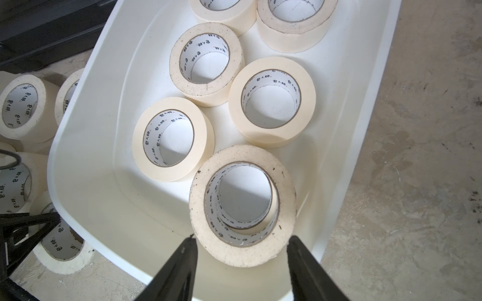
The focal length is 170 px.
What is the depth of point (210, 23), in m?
0.263
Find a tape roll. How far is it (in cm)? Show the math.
Position in the image: (208, 38)
Edge pixels: (188, 97), (224, 25)
Span in the image = √((224 - 188)² + (97 - 25)²) = 80 px
True span ≈ 11.8 cm
Distance from the camera = focal length · true span / span in the image = 170 · 11.8 / 80 = 25.1 cm
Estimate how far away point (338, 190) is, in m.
0.149
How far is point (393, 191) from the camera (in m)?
0.223
